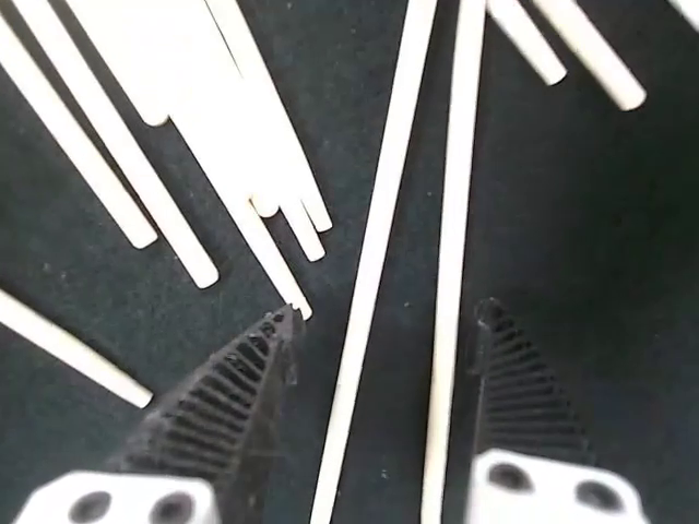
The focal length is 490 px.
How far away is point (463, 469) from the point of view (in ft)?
0.504

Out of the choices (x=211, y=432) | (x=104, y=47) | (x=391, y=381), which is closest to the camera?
(x=211, y=432)

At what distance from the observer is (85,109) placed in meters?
0.115

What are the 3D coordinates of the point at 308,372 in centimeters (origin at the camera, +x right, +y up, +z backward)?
(-1.0, -3.3, -14.0)

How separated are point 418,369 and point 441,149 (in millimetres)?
62

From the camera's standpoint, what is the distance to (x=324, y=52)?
0.116m

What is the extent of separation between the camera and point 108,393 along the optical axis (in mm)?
137

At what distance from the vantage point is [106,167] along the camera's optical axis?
0.119m

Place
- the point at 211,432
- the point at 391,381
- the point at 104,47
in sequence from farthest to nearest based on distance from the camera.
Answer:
the point at 391,381
the point at 104,47
the point at 211,432

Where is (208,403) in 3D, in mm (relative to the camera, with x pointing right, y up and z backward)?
(-26, -29, -96)

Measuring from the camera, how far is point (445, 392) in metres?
0.144

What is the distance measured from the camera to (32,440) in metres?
0.140

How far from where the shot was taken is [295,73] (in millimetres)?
117

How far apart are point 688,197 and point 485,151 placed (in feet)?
0.190

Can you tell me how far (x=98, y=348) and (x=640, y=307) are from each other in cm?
15.0

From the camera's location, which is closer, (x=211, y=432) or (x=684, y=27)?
(x=211, y=432)

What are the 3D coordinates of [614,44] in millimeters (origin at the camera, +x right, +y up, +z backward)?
(65, 51, -120)

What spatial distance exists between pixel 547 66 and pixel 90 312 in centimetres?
13.0

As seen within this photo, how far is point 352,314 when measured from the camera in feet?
0.440

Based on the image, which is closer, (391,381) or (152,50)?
(152,50)

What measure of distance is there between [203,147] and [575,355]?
0.385 ft
